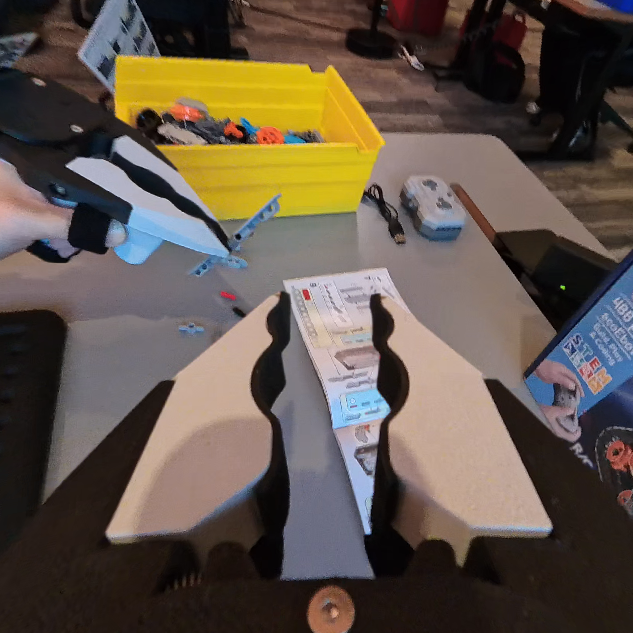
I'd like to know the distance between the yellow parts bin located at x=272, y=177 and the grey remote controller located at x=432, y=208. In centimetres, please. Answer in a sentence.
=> The estimated distance from the grey remote controller located at x=432, y=208 to the yellow parts bin located at x=272, y=177 is 20.3 centimetres.
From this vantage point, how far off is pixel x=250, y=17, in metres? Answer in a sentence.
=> Seen from the camera, pixel x=250, y=17 lies at a depth of 3.142 metres.
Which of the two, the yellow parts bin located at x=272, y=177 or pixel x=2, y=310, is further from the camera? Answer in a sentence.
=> Looking at the yellow parts bin located at x=272, y=177 and pixel x=2, y=310, the one further back is the yellow parts bin located at x=272, y=177.
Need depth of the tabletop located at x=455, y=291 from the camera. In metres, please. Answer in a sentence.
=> Seen from the camera, the tabletop located at x=455, y=291 lies at a depth of 0.471 metres.
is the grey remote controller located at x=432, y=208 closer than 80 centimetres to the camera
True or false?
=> true
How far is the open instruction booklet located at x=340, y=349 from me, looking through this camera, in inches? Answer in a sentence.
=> The open instruction booklet located at x=340, y=349 sits 15.1 inches from the camera.
